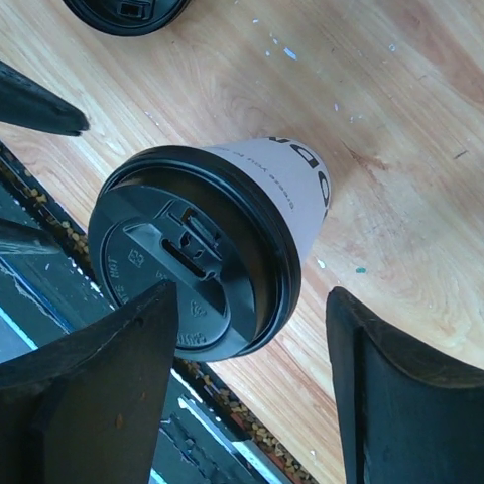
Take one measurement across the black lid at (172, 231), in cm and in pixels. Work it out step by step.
Physical size ~ 8.2 cm
Edges: (110, 178), (282, 325)
Size in the image = sqrt((282 - 110)**2 + (325 - 178)**2) = 226 px
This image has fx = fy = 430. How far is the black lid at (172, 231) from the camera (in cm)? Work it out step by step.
Distance from the camera = focal length * physical size / size in the image = 430 * 8.2 / 226 = 15.6 cm
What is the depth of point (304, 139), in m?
0.250
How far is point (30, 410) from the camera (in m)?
0.060
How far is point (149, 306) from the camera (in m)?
0.118
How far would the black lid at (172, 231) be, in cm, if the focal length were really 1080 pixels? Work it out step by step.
Distance from the camera = focal length * physical size / size in the image = 1080 * 8.2 / 226 = 39.2 cm
